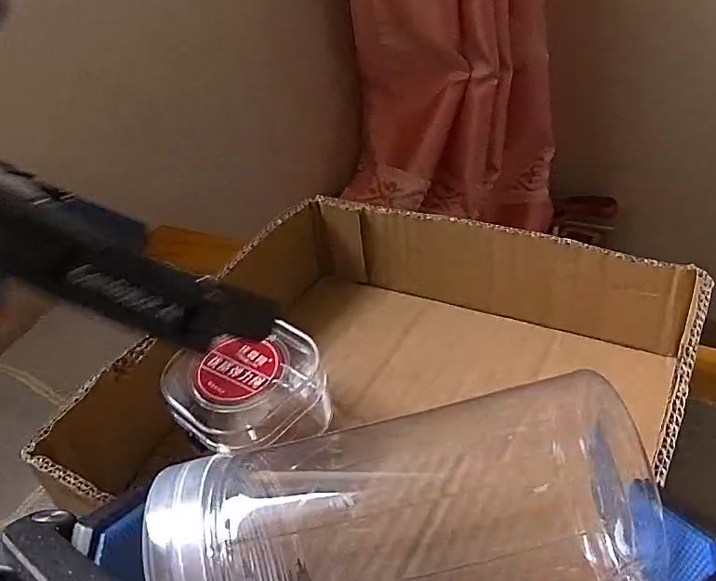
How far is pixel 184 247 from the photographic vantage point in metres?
0.56

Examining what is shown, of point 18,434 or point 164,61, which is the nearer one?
point 18,434

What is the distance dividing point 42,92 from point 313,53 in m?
0.40

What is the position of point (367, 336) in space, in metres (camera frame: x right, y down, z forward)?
(0.006, 0.028, 0.426)

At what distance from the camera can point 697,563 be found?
96 mm

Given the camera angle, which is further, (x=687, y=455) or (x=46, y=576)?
(x=687, y=455)

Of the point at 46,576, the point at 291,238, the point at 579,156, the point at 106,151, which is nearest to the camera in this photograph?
the point at 46,576

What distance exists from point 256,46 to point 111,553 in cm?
72.4

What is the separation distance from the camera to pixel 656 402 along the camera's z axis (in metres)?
0.35

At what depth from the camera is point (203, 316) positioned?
0.685 feet

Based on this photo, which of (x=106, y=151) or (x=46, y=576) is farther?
(x=106, y=151)

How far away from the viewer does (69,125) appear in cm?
56.1

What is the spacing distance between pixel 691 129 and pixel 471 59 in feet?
1.41

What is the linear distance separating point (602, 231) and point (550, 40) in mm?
326

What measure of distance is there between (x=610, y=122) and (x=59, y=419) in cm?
98.1

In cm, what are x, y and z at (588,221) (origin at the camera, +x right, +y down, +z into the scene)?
(37.4, -11.5, 109.2)

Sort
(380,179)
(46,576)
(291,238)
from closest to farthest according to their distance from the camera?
(46,576) < (291,238) < (380,179)

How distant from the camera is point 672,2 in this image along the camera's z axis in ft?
2.93

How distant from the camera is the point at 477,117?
817 millimetres

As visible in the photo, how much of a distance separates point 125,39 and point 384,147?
408 millimetres

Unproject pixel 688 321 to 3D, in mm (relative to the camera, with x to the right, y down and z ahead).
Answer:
(173, 15, 336)

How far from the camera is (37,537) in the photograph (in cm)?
8.5

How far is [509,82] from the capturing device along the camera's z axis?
0.82m
